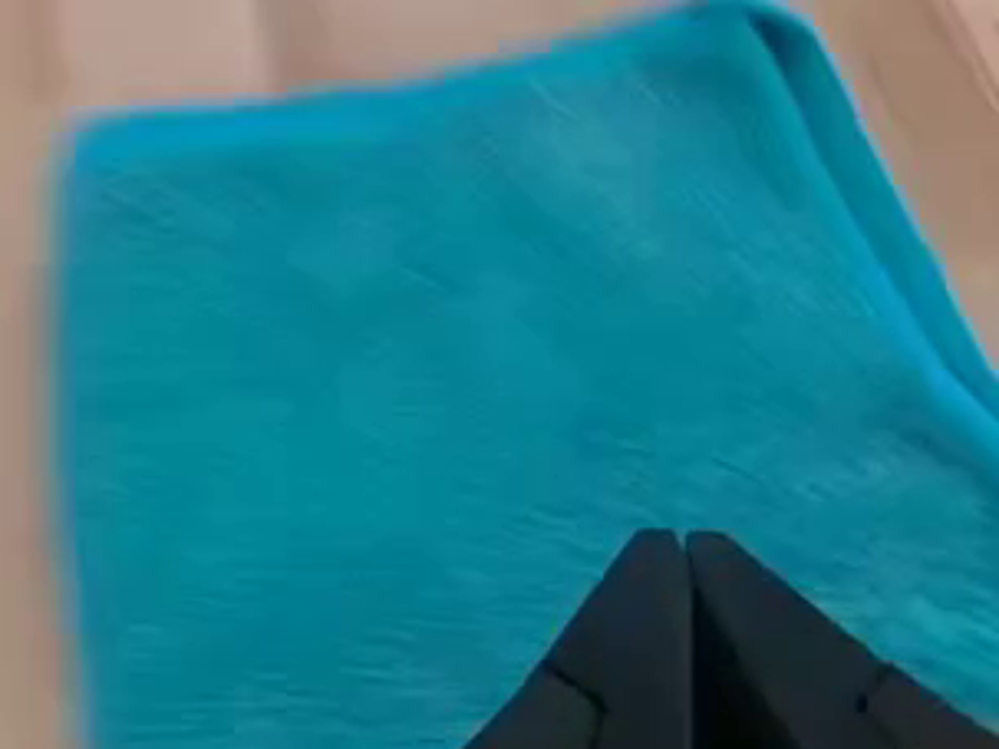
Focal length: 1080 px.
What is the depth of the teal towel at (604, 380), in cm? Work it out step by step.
True size: about 16.0 cm
Endpoints: (56, 434), (978, 344)
Apparent size = sqrt((978 - 56)^2 + (434 - 344)^2) = 926 px
Distance from the camera = focal length * true size / apparent size = 1080 * 16.0 / 926 = 18.7 cm
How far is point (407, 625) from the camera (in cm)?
16.7
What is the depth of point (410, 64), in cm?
22.6
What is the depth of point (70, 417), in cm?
18.9
